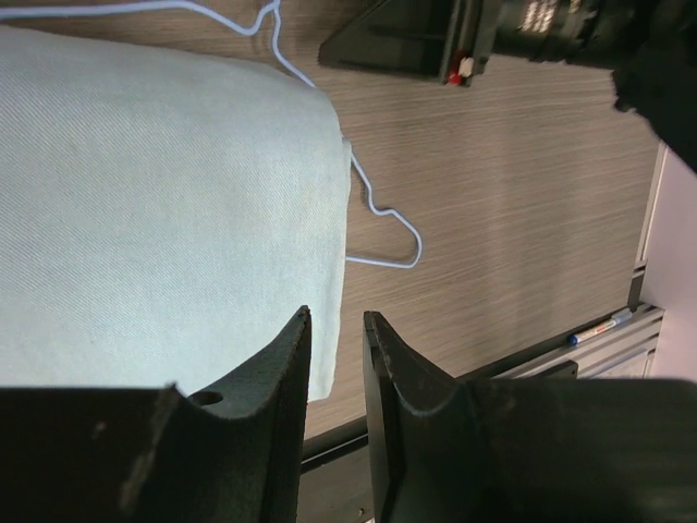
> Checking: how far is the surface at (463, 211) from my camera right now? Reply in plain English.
Maybe 41.6 cm.
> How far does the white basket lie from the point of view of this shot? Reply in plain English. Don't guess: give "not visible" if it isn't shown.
not visible
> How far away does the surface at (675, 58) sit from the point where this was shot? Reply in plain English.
It's roughly 21.3 cm from the lens.
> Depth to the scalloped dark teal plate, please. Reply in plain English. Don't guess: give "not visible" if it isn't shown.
not visible
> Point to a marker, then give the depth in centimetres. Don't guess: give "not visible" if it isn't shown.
(598, 328), 61.1 cm
